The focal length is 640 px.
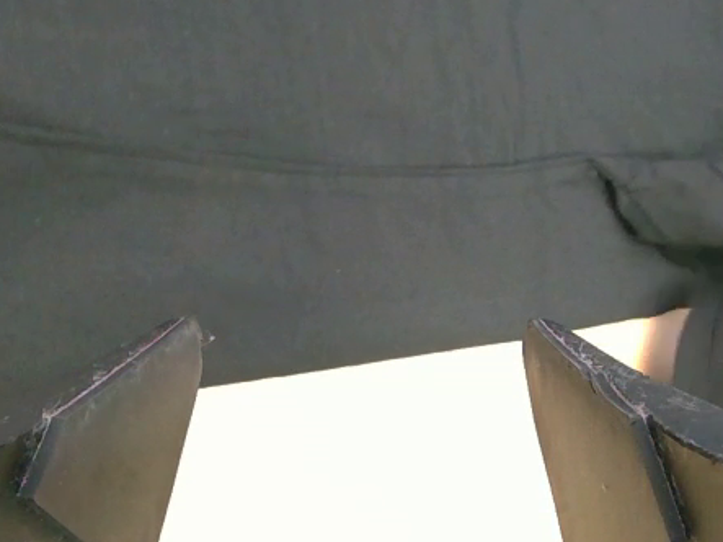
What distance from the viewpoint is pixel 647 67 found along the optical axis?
0.380 metres

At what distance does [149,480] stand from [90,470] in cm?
2.5

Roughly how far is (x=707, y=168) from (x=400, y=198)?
0.196 metres

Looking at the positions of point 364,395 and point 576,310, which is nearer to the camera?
point 364,395

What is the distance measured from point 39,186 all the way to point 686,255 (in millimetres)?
351

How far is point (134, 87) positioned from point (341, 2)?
10.4cm

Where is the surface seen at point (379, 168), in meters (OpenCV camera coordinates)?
(0.009, -0.048, 0.300)

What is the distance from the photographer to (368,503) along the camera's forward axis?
0.954ft

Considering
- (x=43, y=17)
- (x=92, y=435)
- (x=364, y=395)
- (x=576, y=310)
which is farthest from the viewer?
(x=576, y=310)

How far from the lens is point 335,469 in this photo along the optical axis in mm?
285

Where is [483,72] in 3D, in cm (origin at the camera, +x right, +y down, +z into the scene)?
(6.4, -10.3, 32.7)

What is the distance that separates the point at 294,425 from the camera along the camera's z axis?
0.277 meters

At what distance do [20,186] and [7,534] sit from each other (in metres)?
0.189

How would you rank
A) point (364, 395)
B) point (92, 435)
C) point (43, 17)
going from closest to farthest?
point (92, 435) < point (43, 17) < point (364, 395)

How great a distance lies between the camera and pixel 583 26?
14.15 inches

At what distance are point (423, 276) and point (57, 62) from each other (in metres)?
0.178

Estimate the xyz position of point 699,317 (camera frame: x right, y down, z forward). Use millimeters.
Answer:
(210, 29, 387)

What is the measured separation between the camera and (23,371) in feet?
0.774

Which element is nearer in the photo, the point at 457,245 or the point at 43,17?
the point at 43,17

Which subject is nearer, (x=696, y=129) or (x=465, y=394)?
(x=465, y=394)

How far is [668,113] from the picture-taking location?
1.268 ft

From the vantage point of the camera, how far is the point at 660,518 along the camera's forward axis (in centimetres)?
7.8

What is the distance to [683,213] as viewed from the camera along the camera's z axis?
0.363 meters
